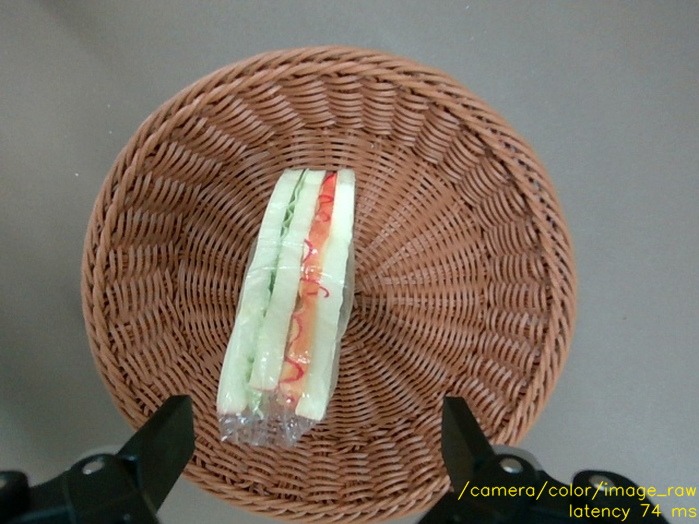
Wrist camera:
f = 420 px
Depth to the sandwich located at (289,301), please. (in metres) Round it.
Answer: About 0.21 metres.
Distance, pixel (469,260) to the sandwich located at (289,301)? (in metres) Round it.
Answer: Straight line: 0.14 metres.
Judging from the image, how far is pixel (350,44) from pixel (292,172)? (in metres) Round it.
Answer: ~0.10 metres
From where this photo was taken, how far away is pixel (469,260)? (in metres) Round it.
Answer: That's 0.29 metres.
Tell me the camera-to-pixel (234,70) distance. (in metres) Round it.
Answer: Pixel (234,70) sits about 0.23 metres away.
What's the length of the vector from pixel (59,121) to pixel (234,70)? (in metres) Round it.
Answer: Around 0.15 metres.
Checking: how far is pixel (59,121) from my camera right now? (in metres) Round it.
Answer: Maybe 0.29 metres.
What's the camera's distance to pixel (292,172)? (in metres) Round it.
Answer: It's 0.26 metres away.
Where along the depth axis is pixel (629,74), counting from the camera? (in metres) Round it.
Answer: I'd estimate 0.28 metres.
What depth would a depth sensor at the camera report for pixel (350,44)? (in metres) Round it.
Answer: 0.28 metres from the camera.
